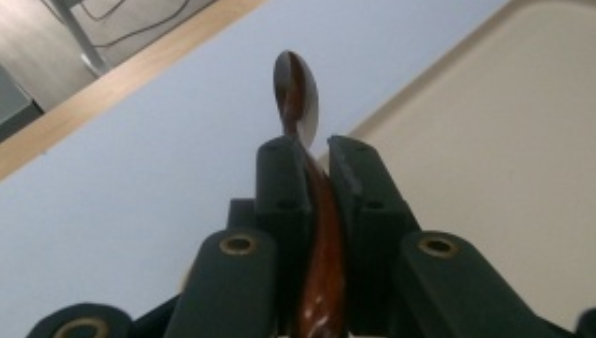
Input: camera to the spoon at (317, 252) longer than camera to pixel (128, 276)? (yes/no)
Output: No
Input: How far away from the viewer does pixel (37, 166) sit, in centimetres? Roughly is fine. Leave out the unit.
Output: 40
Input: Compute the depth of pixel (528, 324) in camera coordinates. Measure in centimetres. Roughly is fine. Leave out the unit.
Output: 6
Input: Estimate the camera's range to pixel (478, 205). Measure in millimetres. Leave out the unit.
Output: 272
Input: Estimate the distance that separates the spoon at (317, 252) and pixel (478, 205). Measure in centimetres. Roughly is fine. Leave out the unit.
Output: 21
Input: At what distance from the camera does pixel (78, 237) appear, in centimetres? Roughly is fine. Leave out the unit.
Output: 34
